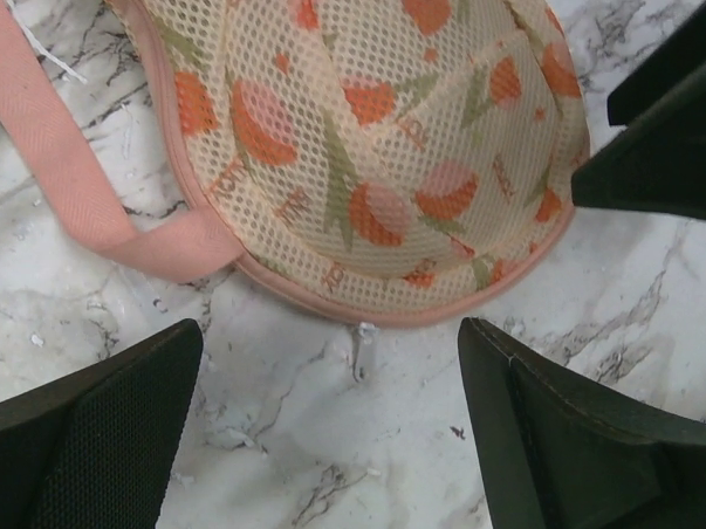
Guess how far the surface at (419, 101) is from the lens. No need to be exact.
17 centimetres
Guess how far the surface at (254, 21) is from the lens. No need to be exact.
16 centimetres
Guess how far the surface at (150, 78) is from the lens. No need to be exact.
17 centimetres
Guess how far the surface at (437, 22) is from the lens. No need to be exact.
18 centimetres
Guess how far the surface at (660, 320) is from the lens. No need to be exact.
26 centimetres
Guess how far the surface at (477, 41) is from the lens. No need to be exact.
19 centimetres
